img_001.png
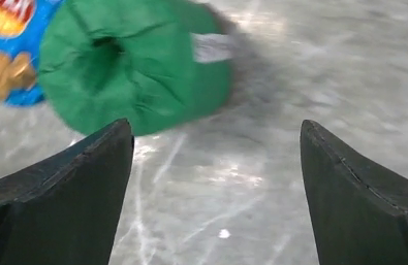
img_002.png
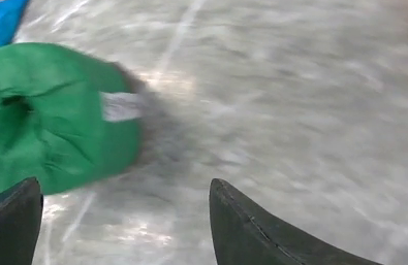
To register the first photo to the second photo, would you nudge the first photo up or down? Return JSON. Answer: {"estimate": "down"}
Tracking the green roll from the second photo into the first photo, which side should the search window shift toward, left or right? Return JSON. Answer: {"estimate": "right"}
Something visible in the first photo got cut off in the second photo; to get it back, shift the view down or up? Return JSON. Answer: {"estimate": "down"}
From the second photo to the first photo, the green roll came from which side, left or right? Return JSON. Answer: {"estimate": "left"}
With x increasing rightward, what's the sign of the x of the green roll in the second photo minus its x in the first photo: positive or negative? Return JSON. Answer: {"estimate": "negative"}
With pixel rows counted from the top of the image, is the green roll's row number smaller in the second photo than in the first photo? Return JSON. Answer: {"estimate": "no"}
